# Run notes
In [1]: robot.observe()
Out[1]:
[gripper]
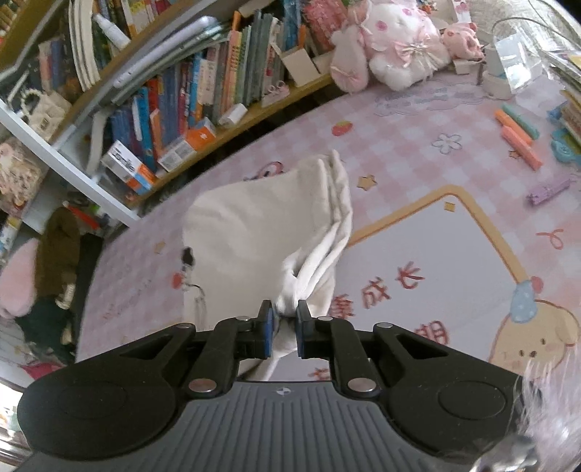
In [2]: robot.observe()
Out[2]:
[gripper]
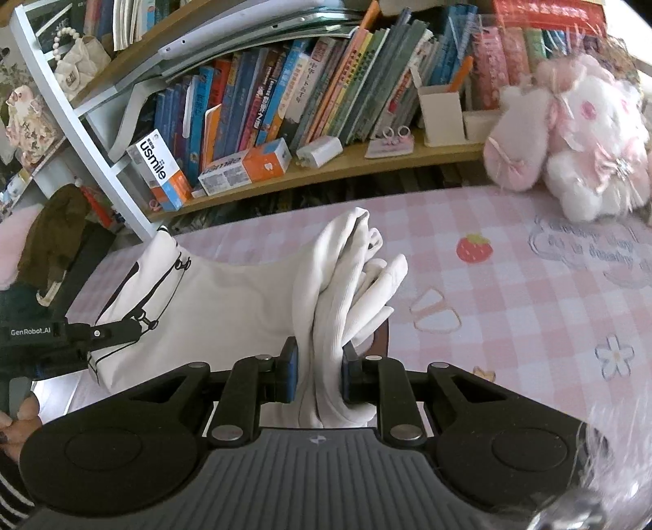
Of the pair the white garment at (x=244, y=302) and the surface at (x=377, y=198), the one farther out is the surface at (x=377, y=198).
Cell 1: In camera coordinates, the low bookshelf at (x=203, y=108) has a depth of 0.55 meters.
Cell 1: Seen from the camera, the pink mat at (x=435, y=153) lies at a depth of 0.29 meters.
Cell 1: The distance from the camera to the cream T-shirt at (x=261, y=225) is 0.34 meters.
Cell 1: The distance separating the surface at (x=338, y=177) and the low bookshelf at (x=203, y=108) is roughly 0.42 meters.
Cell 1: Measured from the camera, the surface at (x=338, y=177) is 0.30 meters away.
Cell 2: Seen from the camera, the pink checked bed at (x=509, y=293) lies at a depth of 0.23 meters.
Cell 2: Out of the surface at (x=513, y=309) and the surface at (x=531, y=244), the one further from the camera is the surface at (x=531, y=244).
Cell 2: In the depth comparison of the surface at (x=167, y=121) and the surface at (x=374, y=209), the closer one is the surface at (x=374, y=209).
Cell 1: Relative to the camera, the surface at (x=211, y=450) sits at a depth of 0.04 meters.
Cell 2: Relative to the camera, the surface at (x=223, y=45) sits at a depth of 0.30 meters.
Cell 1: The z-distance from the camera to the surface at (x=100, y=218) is 0.69 meters.
